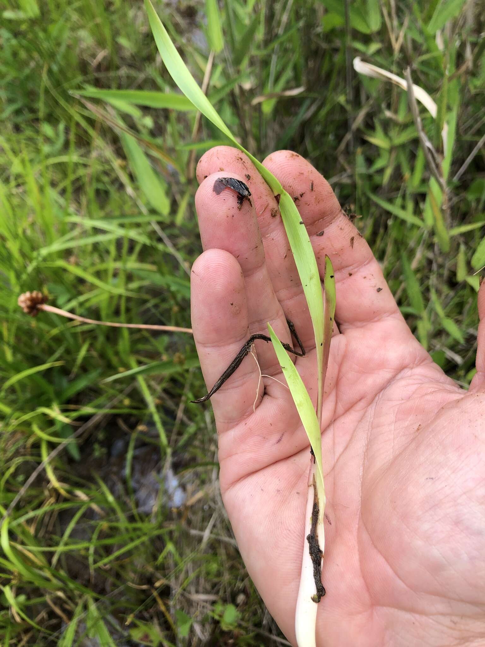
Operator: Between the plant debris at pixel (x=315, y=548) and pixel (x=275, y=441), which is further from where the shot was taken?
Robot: pixel (x=275, y=441)
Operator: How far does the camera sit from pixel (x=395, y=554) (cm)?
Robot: 14.5
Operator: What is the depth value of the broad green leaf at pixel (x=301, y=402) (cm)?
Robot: 15.8
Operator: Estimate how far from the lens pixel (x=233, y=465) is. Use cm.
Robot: 18.2
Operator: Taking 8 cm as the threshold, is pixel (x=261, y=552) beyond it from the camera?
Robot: Yes
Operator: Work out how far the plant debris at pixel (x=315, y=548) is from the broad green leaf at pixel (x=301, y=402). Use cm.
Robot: 4.5
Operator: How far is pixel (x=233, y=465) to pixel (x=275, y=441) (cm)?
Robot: 1.7
